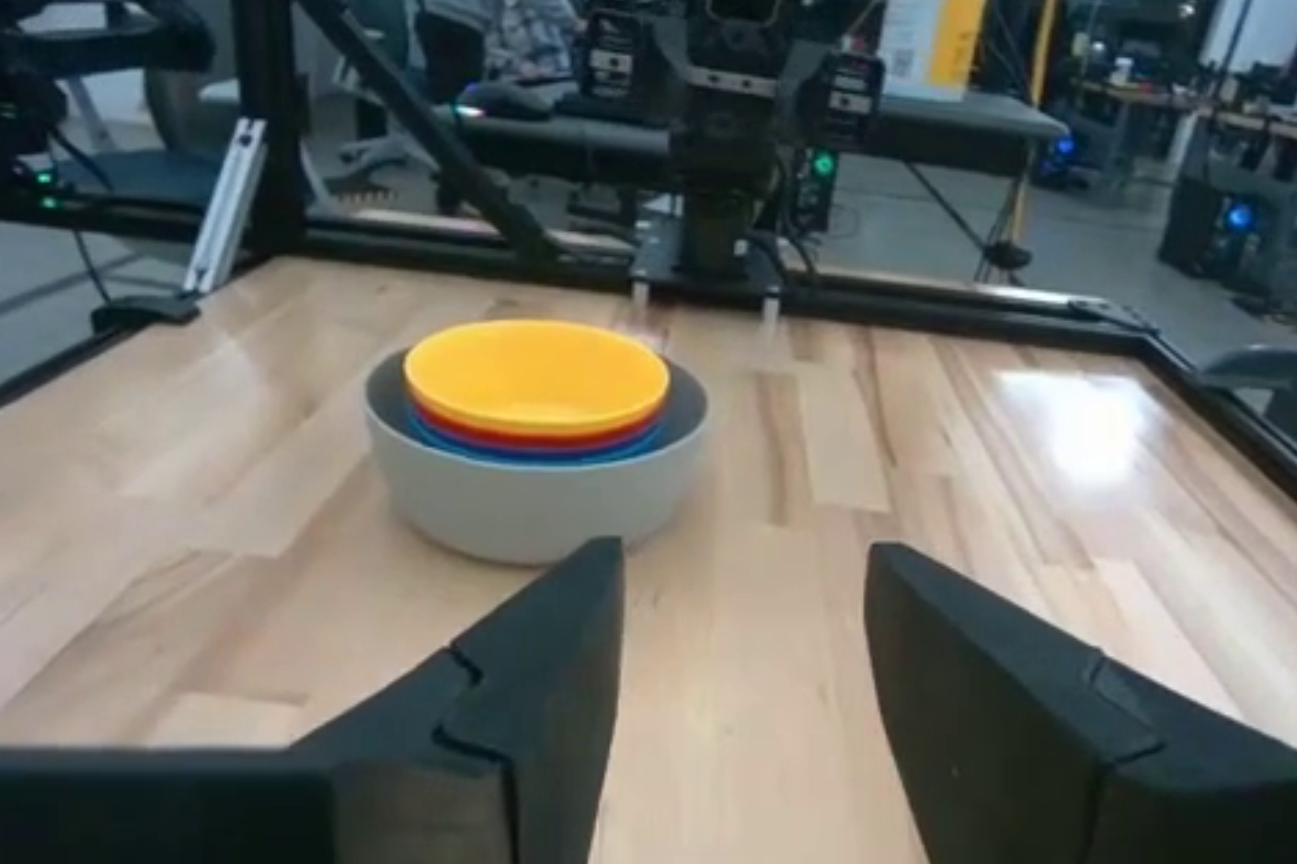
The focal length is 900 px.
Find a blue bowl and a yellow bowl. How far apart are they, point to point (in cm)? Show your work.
Blue bowl: pixel (445, 443), depth: about 36.4 cm
Yellow bowl: pixel (517, 376), depth: about 43.6 cm
Difference across the image: about 3.5 cm
Depth difference = 43.6 - 36.4 = 7.2 cm
Distance = sqrt(difference across the image^2 + depth difference^2) = sqrt(3.5^2 + 7.2^2) = 8.0 cm
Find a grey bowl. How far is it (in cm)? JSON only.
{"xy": [511, 512], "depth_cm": 35.9}
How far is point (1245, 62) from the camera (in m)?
4.229
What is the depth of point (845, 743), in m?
0.316
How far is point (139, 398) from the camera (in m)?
0.490
